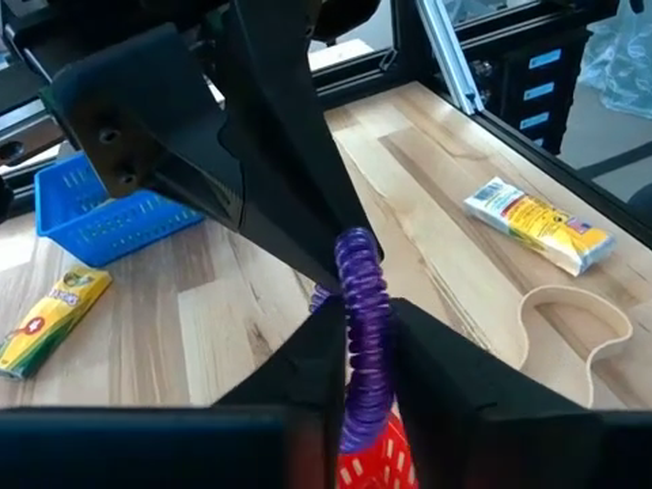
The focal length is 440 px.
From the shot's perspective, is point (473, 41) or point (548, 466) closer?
point (548, 466)

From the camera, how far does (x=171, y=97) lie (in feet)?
0.336

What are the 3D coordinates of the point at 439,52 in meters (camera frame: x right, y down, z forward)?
(0.119, -0.202, 0.462)

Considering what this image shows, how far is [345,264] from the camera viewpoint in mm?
106

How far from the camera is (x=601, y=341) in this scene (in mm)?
250

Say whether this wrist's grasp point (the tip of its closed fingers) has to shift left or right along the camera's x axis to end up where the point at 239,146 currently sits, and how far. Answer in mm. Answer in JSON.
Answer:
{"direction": "left", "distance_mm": 32}

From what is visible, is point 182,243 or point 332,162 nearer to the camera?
point 332,162

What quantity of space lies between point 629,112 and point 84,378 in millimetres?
2194

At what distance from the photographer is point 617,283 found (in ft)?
0.905

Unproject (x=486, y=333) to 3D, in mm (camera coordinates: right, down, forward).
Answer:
(98, 54, 268)

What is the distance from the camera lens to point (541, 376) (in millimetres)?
242

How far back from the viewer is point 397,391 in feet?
0.314

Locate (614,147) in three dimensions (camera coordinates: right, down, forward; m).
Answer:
(1.090, -0.367, 1.648)

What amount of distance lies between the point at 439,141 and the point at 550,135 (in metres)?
0.295

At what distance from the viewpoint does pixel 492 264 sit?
306mm

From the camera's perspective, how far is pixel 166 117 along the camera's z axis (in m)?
0.103

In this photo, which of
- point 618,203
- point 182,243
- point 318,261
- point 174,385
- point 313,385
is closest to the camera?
point 313,385

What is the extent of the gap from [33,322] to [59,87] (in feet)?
0.973

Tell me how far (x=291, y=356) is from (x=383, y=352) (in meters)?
0.026

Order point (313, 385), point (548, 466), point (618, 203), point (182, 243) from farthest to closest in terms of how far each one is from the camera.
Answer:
point (182, 243), point (618, 203), point (313, 385), point (548, 466)

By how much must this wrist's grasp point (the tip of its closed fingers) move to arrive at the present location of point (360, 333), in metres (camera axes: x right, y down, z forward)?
(-0.003, -0.001, -0.016)

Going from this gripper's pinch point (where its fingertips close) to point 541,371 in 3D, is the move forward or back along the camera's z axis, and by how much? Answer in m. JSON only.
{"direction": "forward", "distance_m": 0.135}

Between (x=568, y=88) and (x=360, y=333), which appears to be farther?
(x=568, y=88)

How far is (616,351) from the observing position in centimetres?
24.2

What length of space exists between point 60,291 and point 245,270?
0.145m

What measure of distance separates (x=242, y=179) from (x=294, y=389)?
6.1 centimetres

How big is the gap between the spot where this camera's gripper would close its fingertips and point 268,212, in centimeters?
3.7
